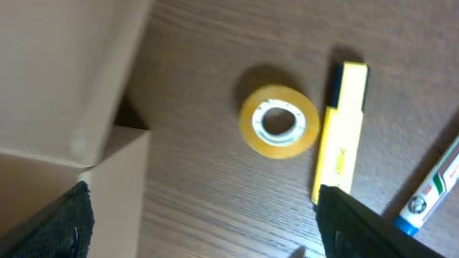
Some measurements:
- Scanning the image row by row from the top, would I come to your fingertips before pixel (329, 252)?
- Yes.
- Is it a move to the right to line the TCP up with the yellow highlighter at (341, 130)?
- Yes.
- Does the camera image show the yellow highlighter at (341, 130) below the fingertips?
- No.
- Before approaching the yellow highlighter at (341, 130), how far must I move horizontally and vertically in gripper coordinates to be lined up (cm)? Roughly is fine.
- Right 10 centimetres, down 5 centimetres.
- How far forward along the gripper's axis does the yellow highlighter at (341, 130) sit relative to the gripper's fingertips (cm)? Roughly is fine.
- 12 centimetres.
